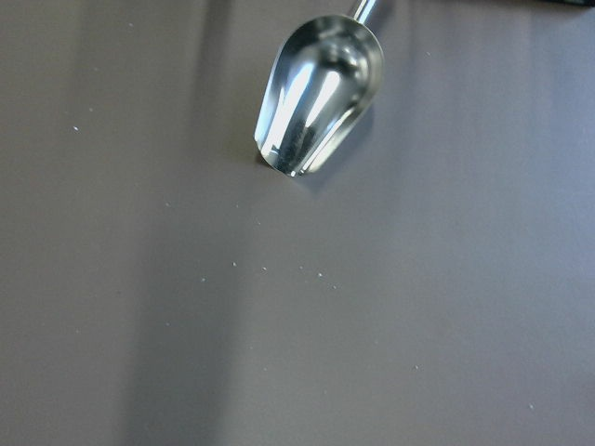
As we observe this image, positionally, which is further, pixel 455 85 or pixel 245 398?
pixel 455 85

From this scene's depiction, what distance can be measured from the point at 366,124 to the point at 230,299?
21.2cm

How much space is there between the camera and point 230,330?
395 millimetres

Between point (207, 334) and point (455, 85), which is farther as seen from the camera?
point (455, 85)

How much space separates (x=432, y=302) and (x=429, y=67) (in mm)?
228

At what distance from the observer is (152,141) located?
16.34 inches

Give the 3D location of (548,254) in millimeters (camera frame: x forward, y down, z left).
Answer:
(402, 30, -234)

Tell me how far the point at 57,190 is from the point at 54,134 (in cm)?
5.6

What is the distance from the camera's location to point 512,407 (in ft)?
1.267

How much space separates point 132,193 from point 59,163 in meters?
0.077

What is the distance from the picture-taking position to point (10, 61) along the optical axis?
1.393ft

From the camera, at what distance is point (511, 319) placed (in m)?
0.395

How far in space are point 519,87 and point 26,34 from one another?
1.613 ft

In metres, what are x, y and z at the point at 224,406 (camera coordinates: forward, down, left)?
(0.387, 0.167, 0.067)

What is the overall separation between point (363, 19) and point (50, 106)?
0.310m

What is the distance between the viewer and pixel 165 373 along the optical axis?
1.280 ft

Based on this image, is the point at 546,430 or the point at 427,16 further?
the point at 427,16

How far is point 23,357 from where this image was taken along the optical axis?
392 millimetres

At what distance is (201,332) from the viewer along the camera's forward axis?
394 mm

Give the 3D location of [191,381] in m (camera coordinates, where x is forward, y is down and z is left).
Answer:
(0.389, 0.145, 0.097)

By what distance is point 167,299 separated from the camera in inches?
15.66
